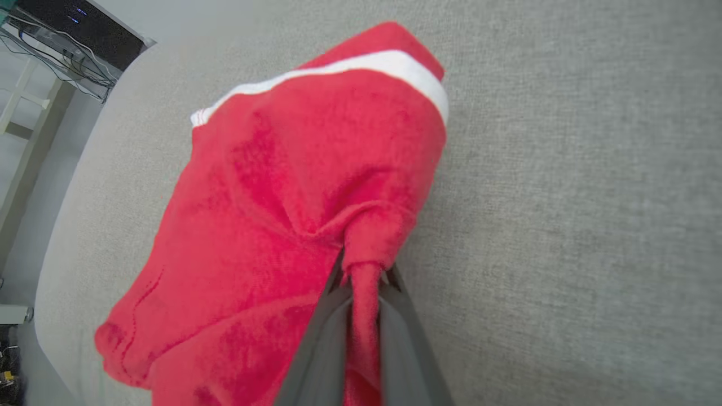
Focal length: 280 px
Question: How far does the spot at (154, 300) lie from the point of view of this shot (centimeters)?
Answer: About 15.3 cm.

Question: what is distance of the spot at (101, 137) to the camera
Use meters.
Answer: About 0.370 m.

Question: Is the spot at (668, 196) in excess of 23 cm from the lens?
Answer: No.

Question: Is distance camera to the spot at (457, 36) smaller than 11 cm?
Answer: No.

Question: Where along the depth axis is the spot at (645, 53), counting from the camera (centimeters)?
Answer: About 11.8 cm.

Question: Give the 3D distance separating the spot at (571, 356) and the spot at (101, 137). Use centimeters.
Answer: About 54.1 cm.

